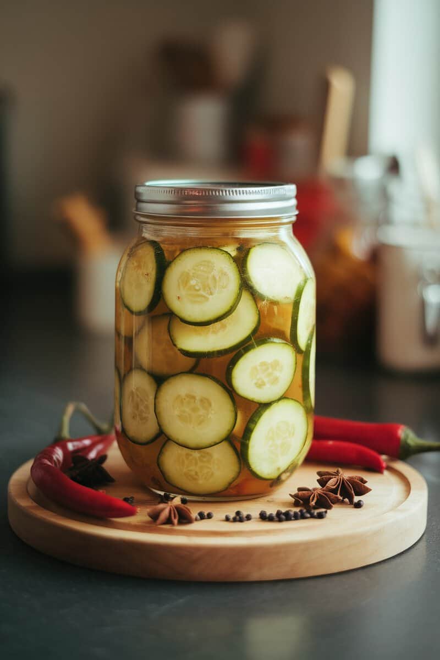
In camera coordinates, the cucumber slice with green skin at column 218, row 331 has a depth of 23 in.
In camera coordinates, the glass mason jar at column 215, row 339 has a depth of 23 in.
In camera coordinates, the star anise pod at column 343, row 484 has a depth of 25 in.
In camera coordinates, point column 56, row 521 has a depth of 23 in.
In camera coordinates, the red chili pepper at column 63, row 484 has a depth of 24 in.
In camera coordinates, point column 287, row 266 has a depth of 24 in.
